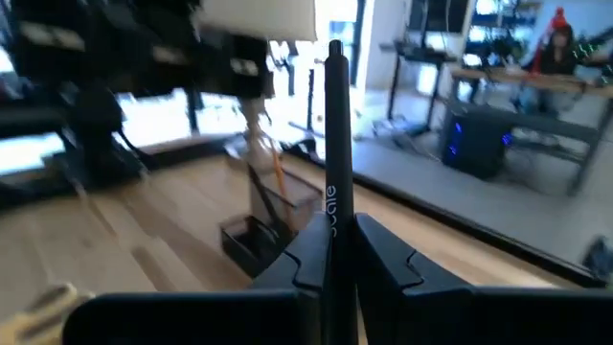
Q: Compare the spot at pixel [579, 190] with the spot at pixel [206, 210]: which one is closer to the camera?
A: The spot at pixel [206, 210]
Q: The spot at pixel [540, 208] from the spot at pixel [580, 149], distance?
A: Approximately 1.00 m
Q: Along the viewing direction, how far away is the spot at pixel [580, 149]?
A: Approximately 2.86 m
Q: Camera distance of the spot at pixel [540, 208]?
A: Approximately 2.38 m
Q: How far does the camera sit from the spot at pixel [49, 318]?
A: Approximately 0.33 m
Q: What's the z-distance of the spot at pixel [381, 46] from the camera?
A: Approximately 3.41 m
